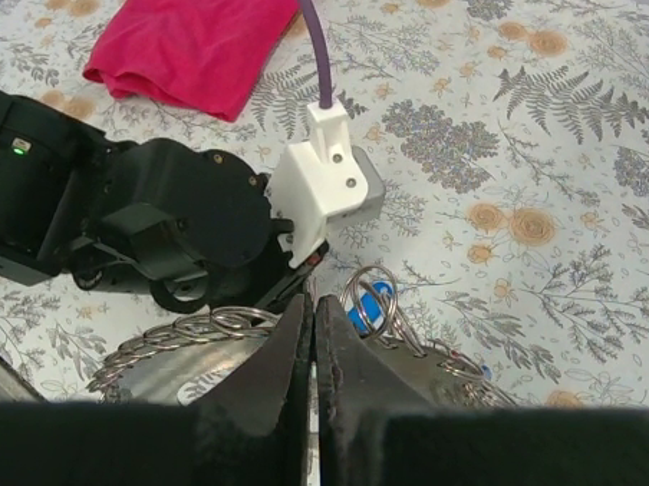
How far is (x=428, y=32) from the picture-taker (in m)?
0.63

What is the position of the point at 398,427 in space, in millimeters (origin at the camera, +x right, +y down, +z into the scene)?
(4, 11, 34)

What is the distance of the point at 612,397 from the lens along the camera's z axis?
0.43 metres

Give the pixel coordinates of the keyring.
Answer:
[162,339]

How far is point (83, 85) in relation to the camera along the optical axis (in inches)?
25.18

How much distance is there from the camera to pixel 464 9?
25.48 inches

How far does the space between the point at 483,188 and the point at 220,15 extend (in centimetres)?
36.6

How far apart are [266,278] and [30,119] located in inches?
6.21

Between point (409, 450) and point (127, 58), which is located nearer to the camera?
point (409, 450)

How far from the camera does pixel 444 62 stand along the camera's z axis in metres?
0.61

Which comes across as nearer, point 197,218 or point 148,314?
point 197,218

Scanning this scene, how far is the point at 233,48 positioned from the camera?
2.010 feet

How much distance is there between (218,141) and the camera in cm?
58.2

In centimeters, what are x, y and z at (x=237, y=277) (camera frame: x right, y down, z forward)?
(-5.2, 2.1, 33.8)

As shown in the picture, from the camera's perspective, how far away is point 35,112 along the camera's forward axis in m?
0.27

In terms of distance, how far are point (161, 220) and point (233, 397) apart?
0.580 feet

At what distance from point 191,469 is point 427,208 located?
1.651 feet

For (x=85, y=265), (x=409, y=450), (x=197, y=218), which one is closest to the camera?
(x=409, y=450)
